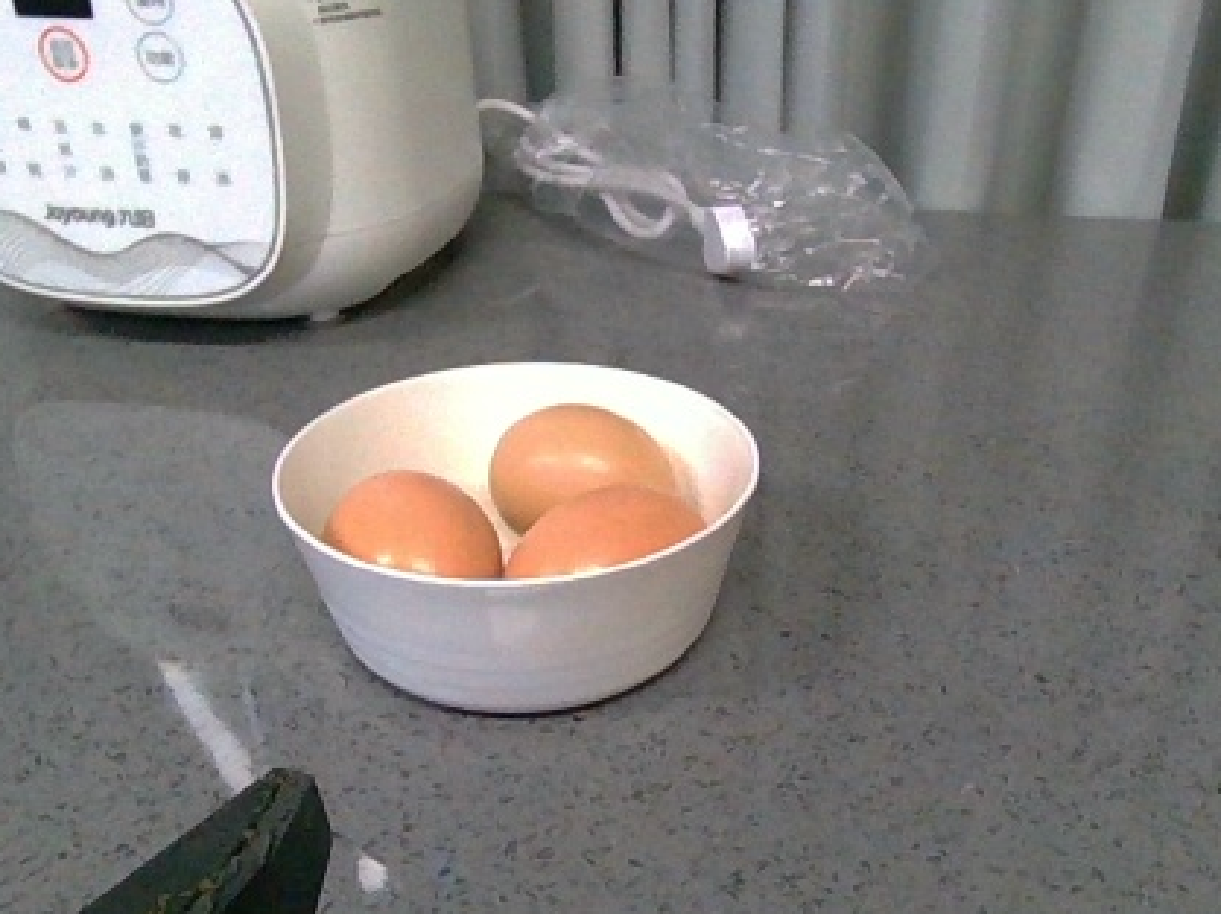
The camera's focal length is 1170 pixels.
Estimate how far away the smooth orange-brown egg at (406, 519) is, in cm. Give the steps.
Real size ≈ 3.9 cm
Endpoints: (338, 506), (499, 538)
Size in pixels = √((499 − 338)² + (538 − 506)²) = 164 px
Depth = focal length × real size ÷ size in pixels = 1170 × 3.9 ÷ 164 = 27.8 cm
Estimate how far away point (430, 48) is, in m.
0.48
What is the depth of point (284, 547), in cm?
34.0
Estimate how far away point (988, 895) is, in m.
0.23
